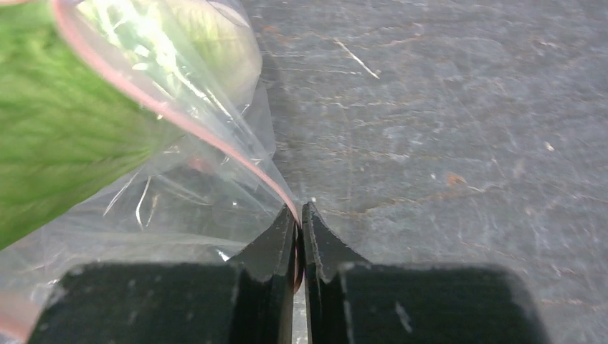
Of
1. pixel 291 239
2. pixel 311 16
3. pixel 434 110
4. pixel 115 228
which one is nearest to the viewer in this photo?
pixel 291 239

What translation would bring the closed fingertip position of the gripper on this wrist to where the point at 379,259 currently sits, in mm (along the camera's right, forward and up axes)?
(70, 125, -60)

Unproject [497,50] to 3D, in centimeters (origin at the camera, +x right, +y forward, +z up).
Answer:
(23.7, 37.3, 14.9)

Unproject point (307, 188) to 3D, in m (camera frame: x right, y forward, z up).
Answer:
(0.005, 0.290, -0.014)

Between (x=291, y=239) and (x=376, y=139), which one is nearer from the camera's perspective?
(x=291, y=239)

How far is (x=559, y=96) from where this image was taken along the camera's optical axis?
1.178 feet

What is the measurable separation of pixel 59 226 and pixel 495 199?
39.9 cm

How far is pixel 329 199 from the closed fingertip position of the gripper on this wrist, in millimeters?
141

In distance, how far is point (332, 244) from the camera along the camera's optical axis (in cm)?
9.2

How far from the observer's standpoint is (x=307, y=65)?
0.337m

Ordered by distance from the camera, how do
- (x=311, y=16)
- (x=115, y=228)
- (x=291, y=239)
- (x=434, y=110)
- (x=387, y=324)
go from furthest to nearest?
(x=311, y=16)
(x=434, y=110)
(x=115, y=228)
(x=291, y=239)
(x=387, y=324)

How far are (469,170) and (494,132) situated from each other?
0.058 m

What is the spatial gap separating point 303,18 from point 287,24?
0.021 metres

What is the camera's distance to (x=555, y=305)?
27.6cm

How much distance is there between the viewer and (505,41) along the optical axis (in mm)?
380

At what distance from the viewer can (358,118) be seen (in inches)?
12.62

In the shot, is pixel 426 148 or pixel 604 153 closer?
pixel 426 148

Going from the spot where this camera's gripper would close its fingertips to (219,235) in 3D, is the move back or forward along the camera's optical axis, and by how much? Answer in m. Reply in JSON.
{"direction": "forward", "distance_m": 0.117}

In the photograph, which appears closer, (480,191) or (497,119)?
(480,191)

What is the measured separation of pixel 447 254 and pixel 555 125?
0.207m

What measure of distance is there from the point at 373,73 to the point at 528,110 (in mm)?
181

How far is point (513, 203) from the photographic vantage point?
306mm

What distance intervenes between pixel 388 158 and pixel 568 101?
0.240 metres

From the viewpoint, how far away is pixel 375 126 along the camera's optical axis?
0.320 meters

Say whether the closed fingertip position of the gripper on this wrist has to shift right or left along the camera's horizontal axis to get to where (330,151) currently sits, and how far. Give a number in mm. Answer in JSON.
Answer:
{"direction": "right", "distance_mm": 29}

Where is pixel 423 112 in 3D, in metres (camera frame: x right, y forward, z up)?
(0.130, 0.332, 0.065)

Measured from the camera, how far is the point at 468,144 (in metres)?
0.324
